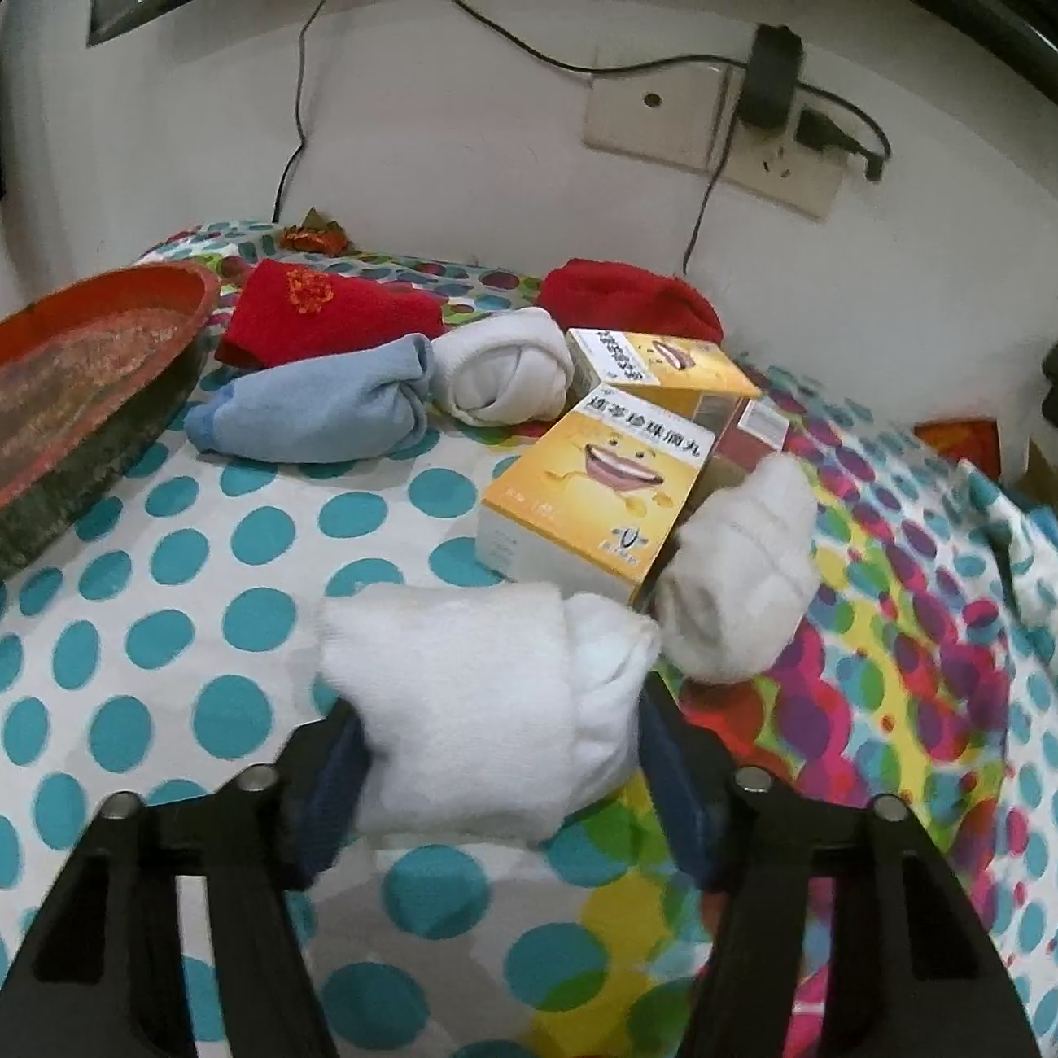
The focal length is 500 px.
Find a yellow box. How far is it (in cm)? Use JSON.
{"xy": [590, 496], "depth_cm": 14.4}
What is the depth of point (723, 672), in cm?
12.2
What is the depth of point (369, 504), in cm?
17.2
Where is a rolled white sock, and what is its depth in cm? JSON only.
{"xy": [484, 708], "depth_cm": 9.3}
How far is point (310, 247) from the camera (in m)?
0.353
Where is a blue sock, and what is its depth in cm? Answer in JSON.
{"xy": [321, 406], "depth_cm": 15.7}
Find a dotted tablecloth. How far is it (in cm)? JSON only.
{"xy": [142, 651], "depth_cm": 12.3}
